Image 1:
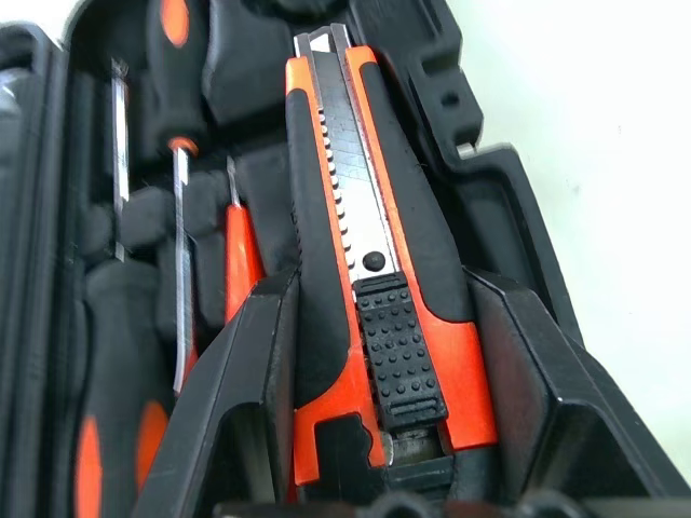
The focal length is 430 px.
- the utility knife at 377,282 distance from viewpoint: 3.7 inches
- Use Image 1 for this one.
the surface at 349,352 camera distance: 3.4 inches
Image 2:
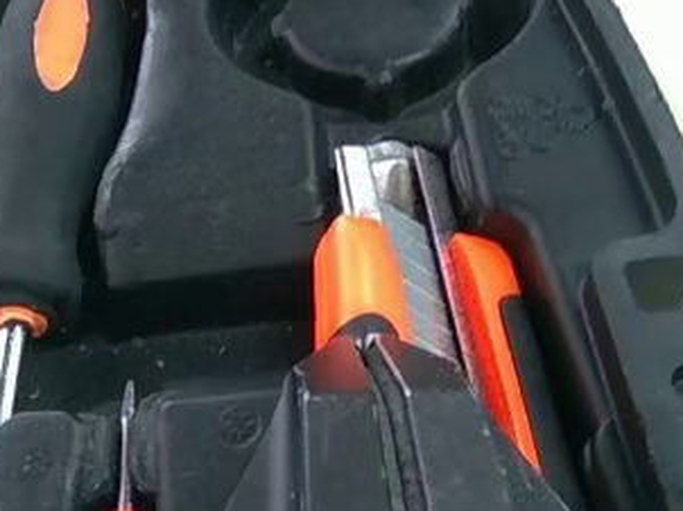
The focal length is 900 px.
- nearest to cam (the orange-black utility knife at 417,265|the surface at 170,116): The orange-black utility knife at 417,265
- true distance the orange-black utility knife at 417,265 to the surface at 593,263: 0.9 inches
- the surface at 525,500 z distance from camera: 2.8 inches
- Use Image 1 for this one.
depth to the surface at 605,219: 4.8 inches
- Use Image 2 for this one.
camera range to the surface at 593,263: 4.5 inches
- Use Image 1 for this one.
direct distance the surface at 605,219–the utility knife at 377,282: 2.9 inches
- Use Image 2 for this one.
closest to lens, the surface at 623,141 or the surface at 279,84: The surface at 623,141
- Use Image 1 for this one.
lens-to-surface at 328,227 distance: 4.2 inches
